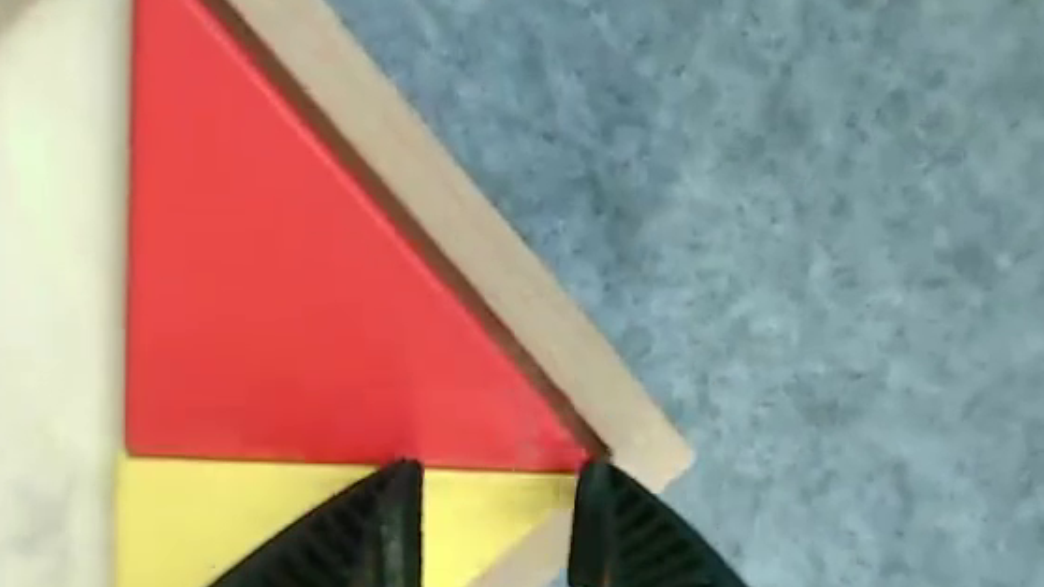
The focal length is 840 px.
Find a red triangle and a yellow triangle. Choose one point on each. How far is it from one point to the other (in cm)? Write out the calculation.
Red triangle: at (294, 333), depth ≈ 12.2 cm
Yellow triangle: at (195, 516), depth ≈ 12.5 cm
Gap across the image ≈ 3.1 cm
Depth gap = 12.5 − 12.2 = 0.3 cm
Distance = √(gap across the image² + depth gap²) = √(3.1² + 0.3²) = 3.1 cm
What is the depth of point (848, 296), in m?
0.14
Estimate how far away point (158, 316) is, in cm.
12.0
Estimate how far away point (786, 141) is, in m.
0.13
